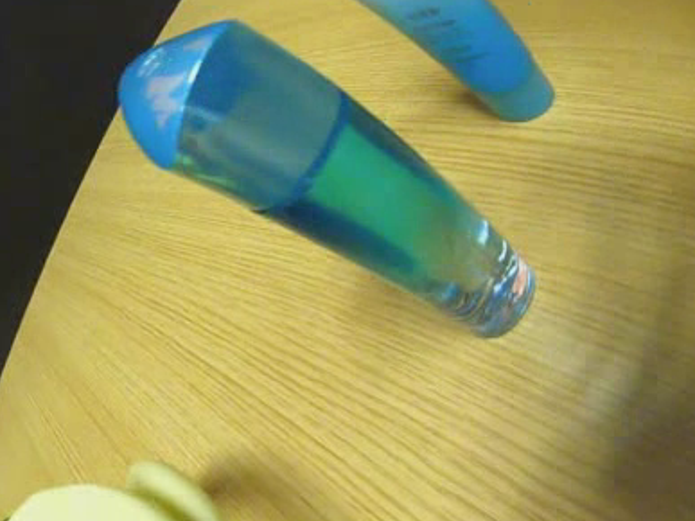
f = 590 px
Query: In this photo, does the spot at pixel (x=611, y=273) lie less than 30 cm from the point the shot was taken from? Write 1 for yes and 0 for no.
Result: 1
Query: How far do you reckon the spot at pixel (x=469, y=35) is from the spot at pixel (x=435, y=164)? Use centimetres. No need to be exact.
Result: ~8 cm
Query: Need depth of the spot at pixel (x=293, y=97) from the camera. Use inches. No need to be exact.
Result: Close to 5 in.
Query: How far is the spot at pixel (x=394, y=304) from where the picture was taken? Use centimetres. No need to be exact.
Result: 25 cm, roughly.
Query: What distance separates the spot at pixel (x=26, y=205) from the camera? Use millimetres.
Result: 545 mm from the camera.
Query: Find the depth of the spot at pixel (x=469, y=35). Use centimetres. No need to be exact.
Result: About 20 cm.
